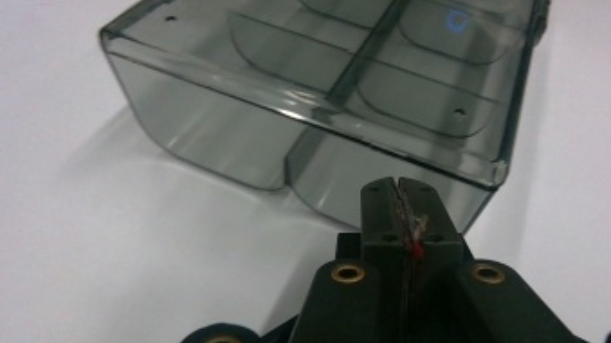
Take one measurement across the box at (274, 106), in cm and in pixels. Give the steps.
True size ≈ 12.6 cm
Edges: (132, 106), (519, 106)
Size in the image = 519 − 132 = 387 px
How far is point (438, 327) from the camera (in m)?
0.07
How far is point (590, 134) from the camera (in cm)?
18.6
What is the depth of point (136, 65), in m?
0.11
